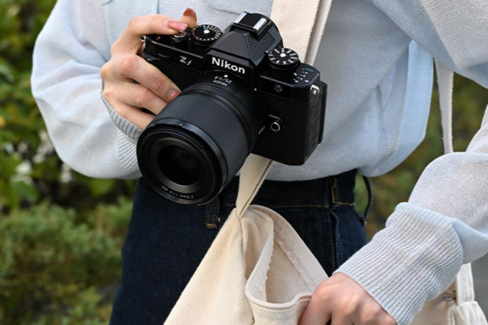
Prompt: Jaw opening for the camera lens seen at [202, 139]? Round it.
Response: approx. 3 inches

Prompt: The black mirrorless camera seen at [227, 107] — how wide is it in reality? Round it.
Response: approx. 5 inches

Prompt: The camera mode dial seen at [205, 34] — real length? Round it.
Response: approx. 1 inch

